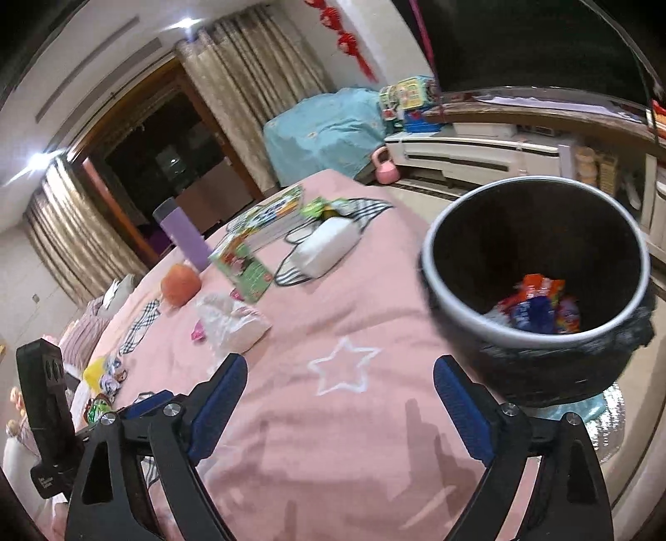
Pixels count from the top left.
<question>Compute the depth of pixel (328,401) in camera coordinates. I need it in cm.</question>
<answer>17.3</answer>
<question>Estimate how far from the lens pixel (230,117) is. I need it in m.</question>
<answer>1.830</answer>
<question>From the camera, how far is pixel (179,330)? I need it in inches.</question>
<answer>15.4</answer>
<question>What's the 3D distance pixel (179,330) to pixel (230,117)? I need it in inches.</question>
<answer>90.0</answer>
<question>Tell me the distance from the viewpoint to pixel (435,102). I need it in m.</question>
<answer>1.093</answer>
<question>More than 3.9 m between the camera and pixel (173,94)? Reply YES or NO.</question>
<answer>NO</answer>
